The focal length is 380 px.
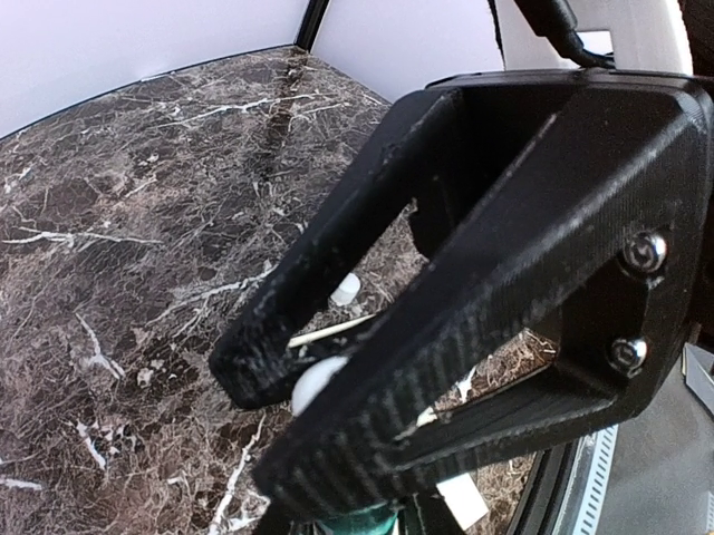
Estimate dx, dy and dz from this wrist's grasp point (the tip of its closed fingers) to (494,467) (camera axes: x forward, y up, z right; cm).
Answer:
(22.1, -13.5, 13.8)

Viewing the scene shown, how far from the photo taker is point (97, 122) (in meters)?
0.392

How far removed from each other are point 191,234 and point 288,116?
0.266 metres

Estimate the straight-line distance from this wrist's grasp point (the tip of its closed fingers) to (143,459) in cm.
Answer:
21.4

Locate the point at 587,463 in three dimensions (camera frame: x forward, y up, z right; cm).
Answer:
(34.3, -22.4, 27.7)

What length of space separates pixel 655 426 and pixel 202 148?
75.4cm

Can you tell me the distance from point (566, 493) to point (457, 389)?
178 millimetres

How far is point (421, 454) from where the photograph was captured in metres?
0.052

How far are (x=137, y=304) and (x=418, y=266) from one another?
0.979 ft

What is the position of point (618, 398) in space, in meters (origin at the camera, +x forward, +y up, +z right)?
(0.057, -0.025, 0.051)

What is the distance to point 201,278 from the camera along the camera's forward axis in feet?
1.076

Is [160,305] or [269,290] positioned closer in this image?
[269,290]

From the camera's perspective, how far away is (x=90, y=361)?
247mm

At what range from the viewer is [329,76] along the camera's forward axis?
0.657 metres

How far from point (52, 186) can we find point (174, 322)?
0.711ft

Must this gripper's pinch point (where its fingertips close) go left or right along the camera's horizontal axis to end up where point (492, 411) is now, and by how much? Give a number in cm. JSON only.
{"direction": "right", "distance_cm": 2.2}

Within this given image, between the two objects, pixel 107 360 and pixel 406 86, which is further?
pixel 406 86

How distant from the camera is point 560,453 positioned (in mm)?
344

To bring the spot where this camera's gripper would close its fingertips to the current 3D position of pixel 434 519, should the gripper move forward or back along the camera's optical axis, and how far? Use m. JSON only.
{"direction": "back", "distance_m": 0.031}

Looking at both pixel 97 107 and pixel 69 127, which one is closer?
pixel 69 127

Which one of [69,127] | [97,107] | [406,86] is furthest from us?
[406,86]

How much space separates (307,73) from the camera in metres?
0.636

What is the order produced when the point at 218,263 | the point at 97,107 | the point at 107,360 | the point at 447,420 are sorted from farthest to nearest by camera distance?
the point at 97,107
the point at 218,263
the point at 107,360
the point at 447,420

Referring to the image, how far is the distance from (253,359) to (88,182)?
0.390m

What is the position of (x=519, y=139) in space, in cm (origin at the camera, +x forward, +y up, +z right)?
(7.1, 2.7, 3.6)

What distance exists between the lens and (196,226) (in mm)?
358

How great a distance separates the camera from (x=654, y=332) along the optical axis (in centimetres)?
5.2
